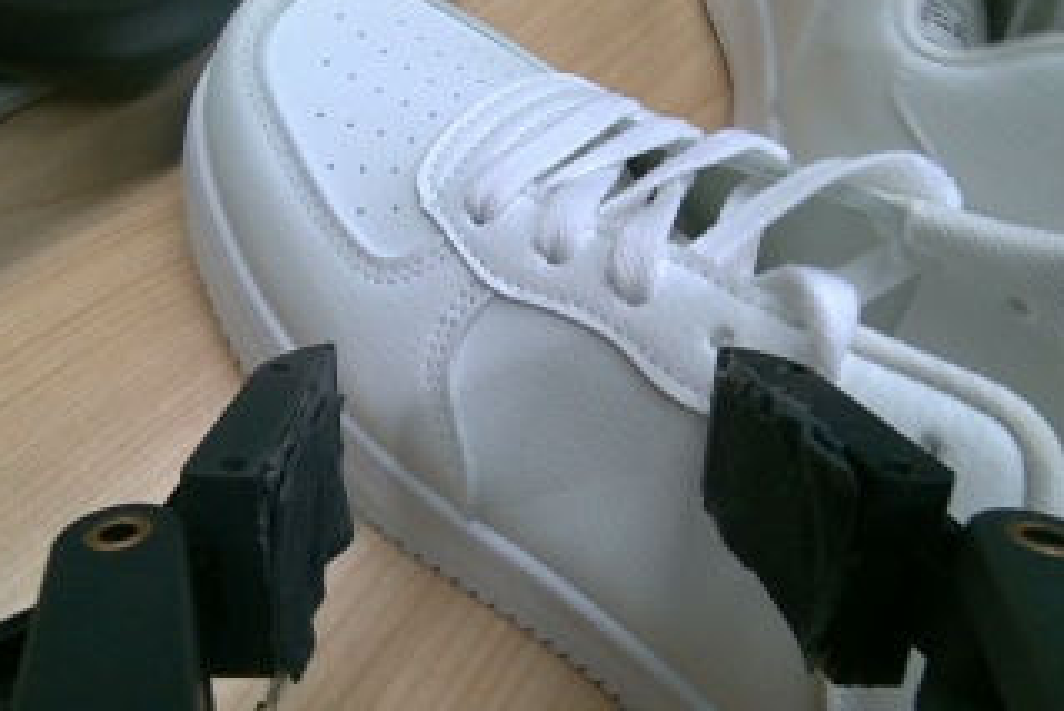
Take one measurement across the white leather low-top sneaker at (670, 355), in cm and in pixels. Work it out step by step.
Real size ≈ 11.4 cm
Edge pixels: (571, 660), (743, 134)
Size in pixels = √((743 − 571)² + (660 − 134)²) = 553 px
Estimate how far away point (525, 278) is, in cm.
13.0
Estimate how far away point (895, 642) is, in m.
0.074
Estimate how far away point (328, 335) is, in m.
0.147
